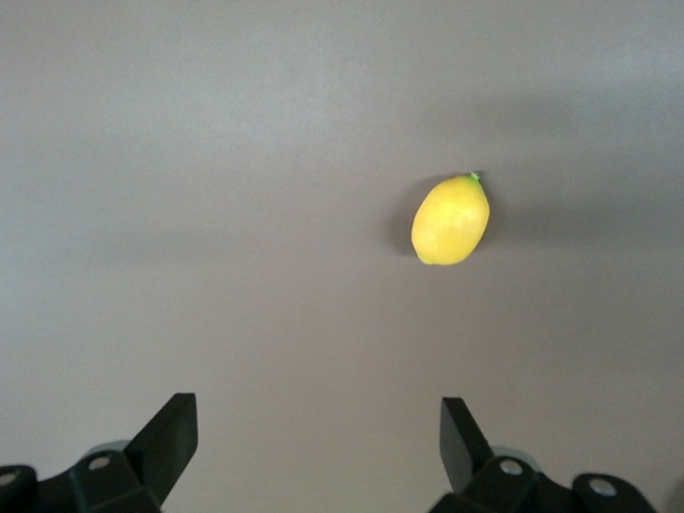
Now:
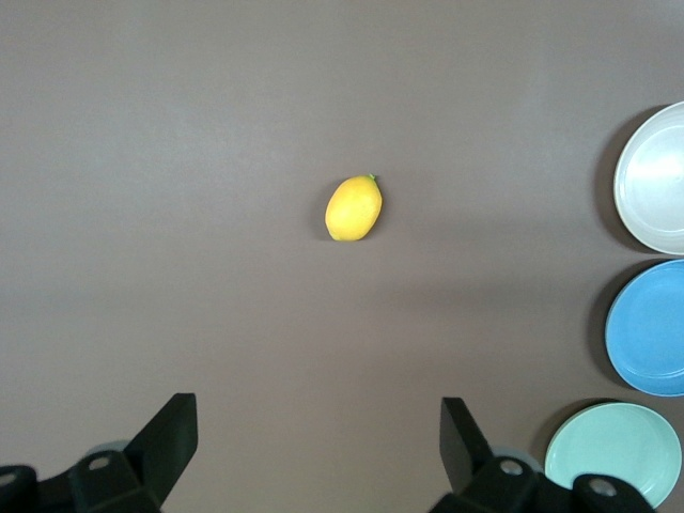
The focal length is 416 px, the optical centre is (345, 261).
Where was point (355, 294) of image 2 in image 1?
[448, 324]
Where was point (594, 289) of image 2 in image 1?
out of view
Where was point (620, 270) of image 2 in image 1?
out of view
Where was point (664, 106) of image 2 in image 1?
out of view
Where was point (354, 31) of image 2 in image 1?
out of view
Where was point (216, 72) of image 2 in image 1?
[258, 38]
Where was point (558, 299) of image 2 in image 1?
out of view
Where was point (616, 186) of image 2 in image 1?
out of view
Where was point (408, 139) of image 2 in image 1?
[532, 118]
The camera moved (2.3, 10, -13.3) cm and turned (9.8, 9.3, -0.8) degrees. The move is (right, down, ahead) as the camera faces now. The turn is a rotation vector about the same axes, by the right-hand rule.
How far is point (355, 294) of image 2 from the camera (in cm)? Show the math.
Match in image 1: (448, 324)
Lens distortion: small
Corrected for the turn = (448, 324) rotated by (-9.8, -9.3, 0.8) degrees = (380, 398)
Parallax in y = 398 − 294 = 104 px
Pixels from centre = 398 − 261 = 137 px
Depth = (focal length × move down − pixels from centre × move ahead) / parallax = (416 × 10 − 137 × (-13.3)) / 104 = (4160 − (-1822.1)) / 104 = 5982.1 / 104 = 57.5 cm
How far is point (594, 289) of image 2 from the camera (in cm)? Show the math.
Match in image 1: out of view, so can't triangulate
Depth by eye ≈ 57.7 cm
